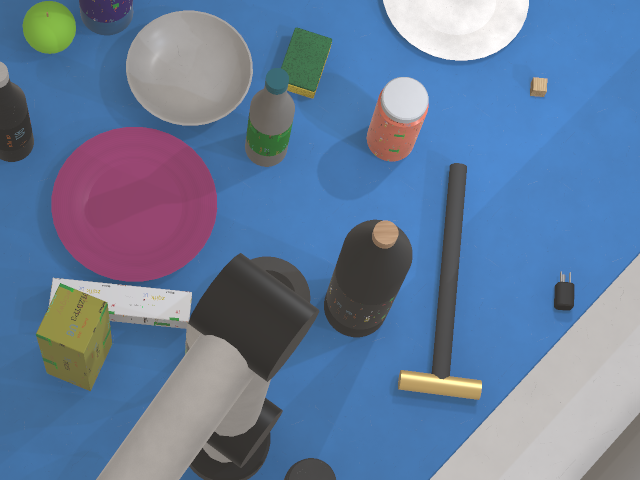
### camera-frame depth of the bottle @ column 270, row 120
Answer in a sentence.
The bottle @ column 270, row 120 has a depth from the camera of 2.07 meters.

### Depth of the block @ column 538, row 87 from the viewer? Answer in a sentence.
The camera is separated from the block @ column 538, row 87 by 2.27 meters.

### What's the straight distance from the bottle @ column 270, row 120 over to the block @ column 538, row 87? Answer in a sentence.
The direct distance between the bottle @ column 270, row 120 and the block @ column 538, row 87 works out to 0.43 meters.

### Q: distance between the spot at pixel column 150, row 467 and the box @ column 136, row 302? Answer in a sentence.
Measured point to point, the spot at pixel column 150, row 467 and the box @ column 136, row 302 are 0.58 meters apart.

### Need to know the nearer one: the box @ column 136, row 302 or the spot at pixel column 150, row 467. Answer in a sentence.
Checking the box @ column 136, row 302 against the spot at pixel column 150, row 467, the one with less depth is the spot at pixel column 150, row 467.

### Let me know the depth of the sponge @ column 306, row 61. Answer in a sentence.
The sponge @ column 306, row 61 sits 2.24 meters from the camera.

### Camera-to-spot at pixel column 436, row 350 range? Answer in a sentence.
The camera sees the spot at pixel column 436, row 350 at a depth of 2.13 meters.

